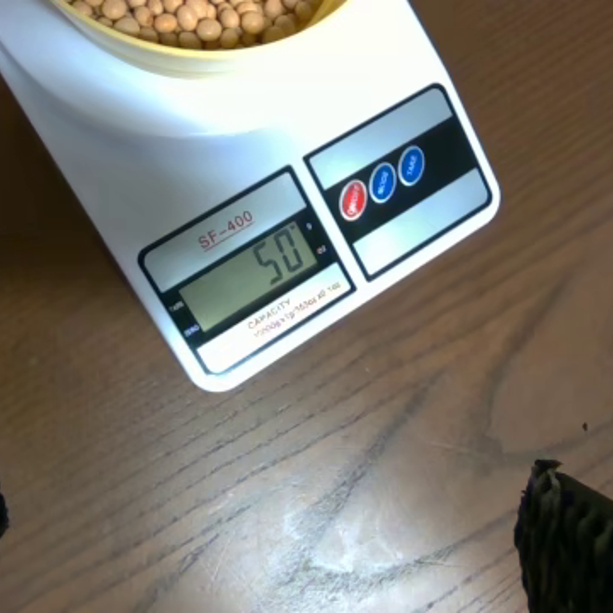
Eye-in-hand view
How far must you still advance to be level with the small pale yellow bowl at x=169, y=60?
Around 10.1 centimeters.
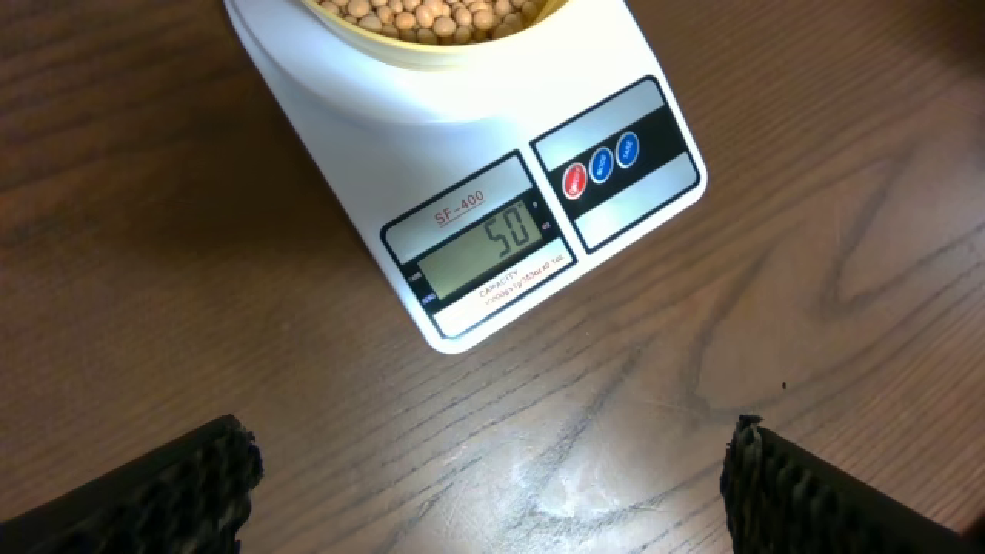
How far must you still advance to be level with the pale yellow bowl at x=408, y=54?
Around 10.1 centimeters.
